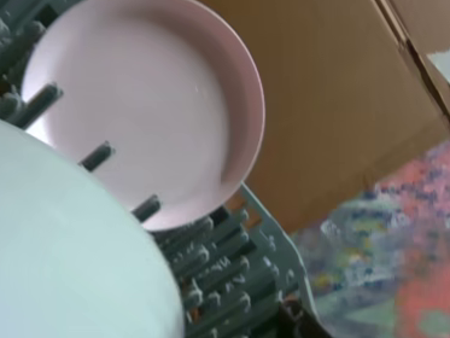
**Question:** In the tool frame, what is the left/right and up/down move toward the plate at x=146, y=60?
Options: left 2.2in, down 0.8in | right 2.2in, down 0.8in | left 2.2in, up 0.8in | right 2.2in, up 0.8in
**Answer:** left 2.2in, up 0.8in

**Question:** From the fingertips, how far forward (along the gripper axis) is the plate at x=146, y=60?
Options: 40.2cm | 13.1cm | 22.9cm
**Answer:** 22.9cm

